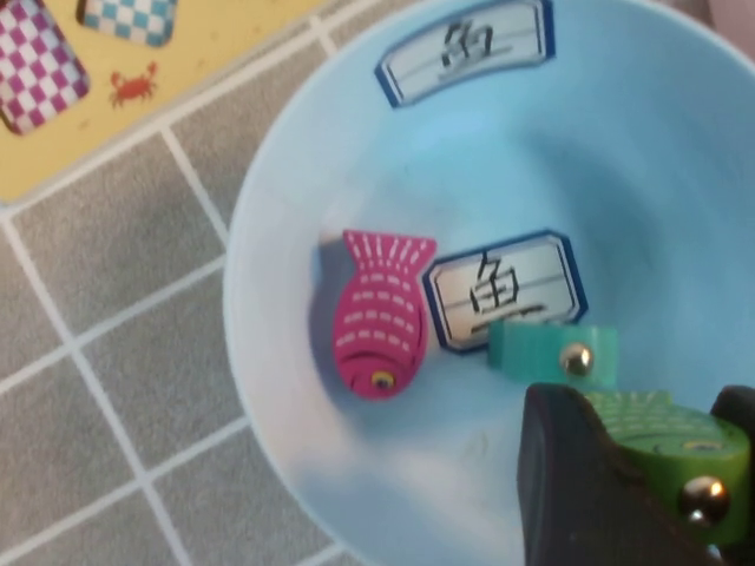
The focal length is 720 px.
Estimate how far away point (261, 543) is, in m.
0.180
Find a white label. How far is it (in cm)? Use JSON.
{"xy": [506, 291], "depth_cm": 17.9}
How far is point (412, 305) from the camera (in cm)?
16.8
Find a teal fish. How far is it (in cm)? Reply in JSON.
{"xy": [553, 351], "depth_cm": 15.8}
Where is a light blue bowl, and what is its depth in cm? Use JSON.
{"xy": [273, 390], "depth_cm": 14.6}
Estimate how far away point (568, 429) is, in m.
0.096
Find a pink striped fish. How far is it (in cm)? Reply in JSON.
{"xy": [380, 316], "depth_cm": 16.8}
